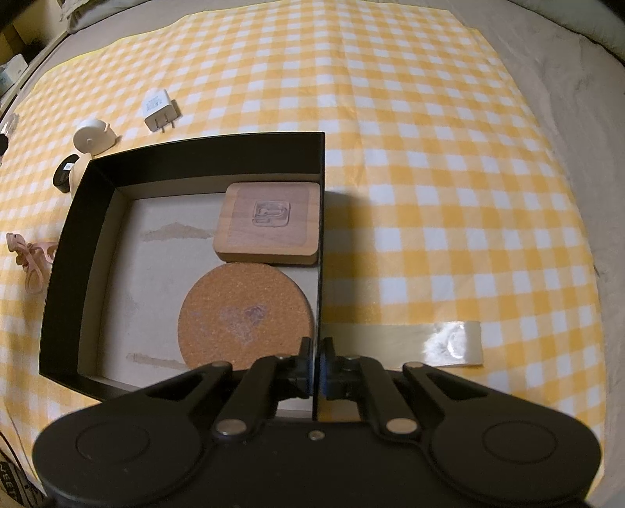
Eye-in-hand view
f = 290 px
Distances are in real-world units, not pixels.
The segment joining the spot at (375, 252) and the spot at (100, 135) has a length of 33.8 cm.
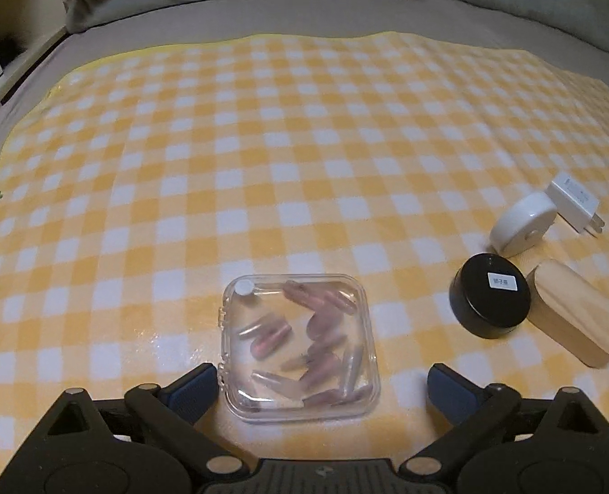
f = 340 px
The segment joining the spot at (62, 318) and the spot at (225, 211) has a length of 12.3 cm.
